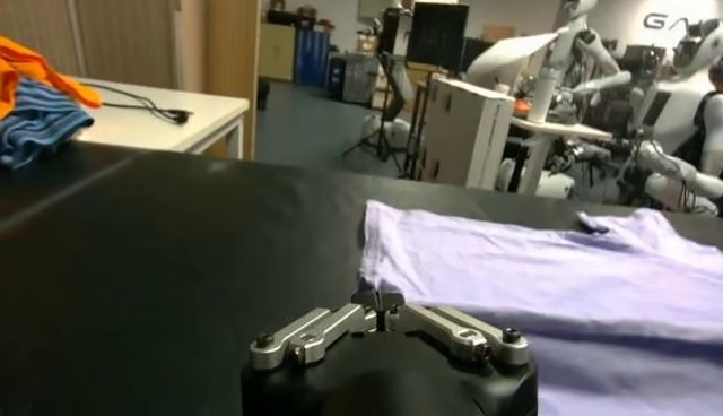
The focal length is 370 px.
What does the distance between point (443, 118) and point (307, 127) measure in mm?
2838

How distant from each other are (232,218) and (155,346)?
192mm

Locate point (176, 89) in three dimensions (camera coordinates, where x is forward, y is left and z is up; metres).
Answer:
(1.686, 0.847, 0.546)

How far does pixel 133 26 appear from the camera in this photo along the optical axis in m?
1.604

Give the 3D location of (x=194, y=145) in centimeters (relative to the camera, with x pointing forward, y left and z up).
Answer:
(74.3, 33.6, 12.9)

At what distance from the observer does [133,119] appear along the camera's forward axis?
755 mm

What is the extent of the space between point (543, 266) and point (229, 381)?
0.340 meters

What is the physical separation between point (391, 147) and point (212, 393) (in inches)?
139.30

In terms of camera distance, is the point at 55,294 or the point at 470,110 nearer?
the point at 55,294

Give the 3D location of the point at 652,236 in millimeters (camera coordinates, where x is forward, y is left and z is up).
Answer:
(520, -411, -38)

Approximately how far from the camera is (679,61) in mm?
1735

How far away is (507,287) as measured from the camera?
0.362m

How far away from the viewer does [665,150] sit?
1773 millimetres

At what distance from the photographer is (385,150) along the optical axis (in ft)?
11.595

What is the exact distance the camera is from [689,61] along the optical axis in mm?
1694

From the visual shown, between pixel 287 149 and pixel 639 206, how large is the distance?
2655 millimetres

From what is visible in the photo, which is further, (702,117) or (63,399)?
(702,117)

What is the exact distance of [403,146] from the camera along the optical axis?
3718mm

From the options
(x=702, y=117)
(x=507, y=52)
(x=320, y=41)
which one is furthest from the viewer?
(x=320, y=41)

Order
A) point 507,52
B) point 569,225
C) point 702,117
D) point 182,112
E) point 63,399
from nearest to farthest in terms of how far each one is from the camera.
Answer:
point 63,399 < point 569,225 < point 182,112 < point 702,117 < point 507,52

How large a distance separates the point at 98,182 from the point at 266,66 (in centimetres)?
707.8

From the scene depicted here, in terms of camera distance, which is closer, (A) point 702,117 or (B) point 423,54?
(A) point 702,117

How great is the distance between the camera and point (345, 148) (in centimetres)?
367.7
